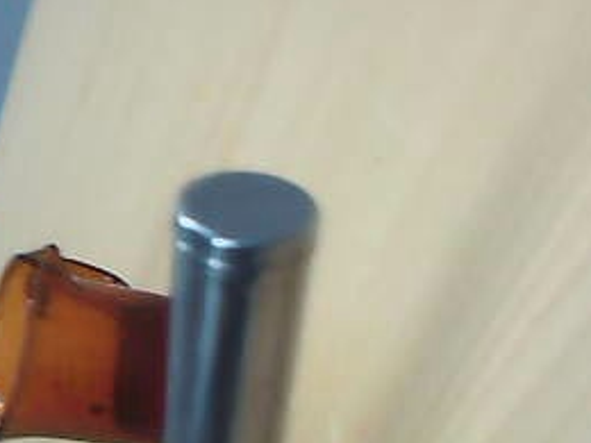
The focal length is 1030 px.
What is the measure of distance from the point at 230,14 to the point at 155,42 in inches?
3.17

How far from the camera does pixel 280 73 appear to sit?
322 millimetres

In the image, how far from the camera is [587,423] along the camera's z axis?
0.585 ft

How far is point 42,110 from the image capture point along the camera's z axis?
2.005 ft

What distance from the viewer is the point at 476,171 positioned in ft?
0.734

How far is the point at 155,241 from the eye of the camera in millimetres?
393

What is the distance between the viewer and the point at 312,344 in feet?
0.881

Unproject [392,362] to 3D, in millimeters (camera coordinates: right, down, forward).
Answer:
(22, 32, 235)

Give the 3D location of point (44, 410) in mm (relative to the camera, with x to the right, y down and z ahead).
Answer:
(-73, 55, 294)

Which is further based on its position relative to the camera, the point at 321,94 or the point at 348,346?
the point at 321,94

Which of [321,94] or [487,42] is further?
[321,94]

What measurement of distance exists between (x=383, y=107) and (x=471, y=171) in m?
0.046

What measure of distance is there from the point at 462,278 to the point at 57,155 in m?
0.378

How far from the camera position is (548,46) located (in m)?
0.213

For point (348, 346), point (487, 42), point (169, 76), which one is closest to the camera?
point (487, 42)

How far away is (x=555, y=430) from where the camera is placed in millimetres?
184

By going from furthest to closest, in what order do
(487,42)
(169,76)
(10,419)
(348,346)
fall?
(169,76) > (10,419) > (348,346) > (487,42)

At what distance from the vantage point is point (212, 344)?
0.446 feet

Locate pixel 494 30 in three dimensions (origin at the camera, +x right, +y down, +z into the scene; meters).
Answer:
(0.042, -0.040, 0.231)

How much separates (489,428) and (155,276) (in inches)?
8.15

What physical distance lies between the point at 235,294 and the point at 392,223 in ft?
0.399

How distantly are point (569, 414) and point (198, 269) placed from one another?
0.084m
